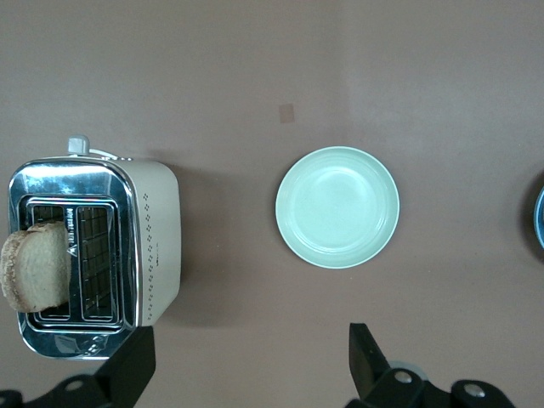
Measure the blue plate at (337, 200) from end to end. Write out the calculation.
Physical size ≈ 20.0 cm
Edge pixels: (293, 251), (381, 163)
Apparent size = √((381 − 293)² + (251 − 163)²) = 124 px
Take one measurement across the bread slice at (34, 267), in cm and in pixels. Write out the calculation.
Physical size ≈ 9.5 cm
Edge pixels: (31, 227), (38, 311)
Apparent size = √((38 − 31)² + (311 − 227)²) = 84 px
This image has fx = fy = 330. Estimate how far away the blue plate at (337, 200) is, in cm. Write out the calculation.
Depth = focal length × physical size ÷ apparent size = 330 × 20.0 ÷ 124 = 53.2 cm
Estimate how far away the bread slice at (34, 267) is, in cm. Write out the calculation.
Depth = focal length × physical size ÷ apparent size = 330 × 9.5 ÷ 84 = 37.3 cm
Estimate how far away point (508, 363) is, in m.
0.58
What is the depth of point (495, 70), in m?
0.52
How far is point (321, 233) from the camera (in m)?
0.55
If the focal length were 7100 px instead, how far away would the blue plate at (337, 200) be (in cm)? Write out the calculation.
Depth = focal length × physical size ÷ apparent size = 7100 × 20.0 ÷ 124 = 1145.2 cm
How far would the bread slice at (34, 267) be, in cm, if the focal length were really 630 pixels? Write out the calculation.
Depth = focal length × physical size ÷ apparent size = 630 × 9.5 ÷ 84 = 71.2 cm
